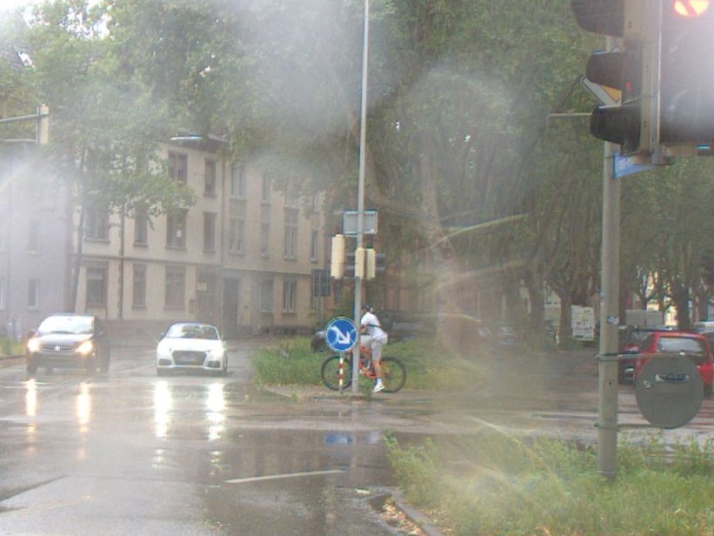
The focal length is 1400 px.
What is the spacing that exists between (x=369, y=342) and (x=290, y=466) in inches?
168

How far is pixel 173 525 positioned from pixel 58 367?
96.3 ft

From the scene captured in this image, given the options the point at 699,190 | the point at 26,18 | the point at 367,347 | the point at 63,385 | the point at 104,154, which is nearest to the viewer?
the point at 699,190

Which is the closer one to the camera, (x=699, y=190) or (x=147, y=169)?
(x=699, y=190)

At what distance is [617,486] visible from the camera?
9936 mm

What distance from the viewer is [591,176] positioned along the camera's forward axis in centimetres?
756

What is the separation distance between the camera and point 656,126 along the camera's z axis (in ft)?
24.4

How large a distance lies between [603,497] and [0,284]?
59294 mm

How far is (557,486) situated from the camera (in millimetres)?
10901

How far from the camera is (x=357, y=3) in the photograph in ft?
107

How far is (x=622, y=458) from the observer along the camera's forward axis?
11.8m

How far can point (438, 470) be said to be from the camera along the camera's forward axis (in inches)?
438

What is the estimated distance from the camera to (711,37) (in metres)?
7.41

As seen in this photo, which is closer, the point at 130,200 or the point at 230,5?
the point at 230,5

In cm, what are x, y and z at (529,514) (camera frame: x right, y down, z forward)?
(118, 163, 989)

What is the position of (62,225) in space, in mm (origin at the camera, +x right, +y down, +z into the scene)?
(-15174, -2109, 71353)

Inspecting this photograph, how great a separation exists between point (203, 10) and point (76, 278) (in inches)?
1309

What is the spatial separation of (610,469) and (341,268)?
738 inches

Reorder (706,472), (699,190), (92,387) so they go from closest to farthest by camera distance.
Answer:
(699,190) < (706,472) < (92,387)

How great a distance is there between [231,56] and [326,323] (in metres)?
8.51

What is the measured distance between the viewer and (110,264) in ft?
247

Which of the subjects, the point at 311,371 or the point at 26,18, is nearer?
the point at 311,371

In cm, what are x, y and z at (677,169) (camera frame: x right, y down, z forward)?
(163, -48, 749)
